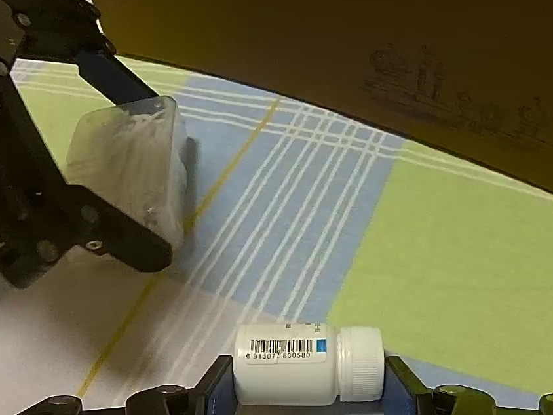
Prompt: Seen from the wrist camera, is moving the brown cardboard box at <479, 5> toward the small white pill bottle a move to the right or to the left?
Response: left

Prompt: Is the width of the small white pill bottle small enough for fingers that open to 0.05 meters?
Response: yes

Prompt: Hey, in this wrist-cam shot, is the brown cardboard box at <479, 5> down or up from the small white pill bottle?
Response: up

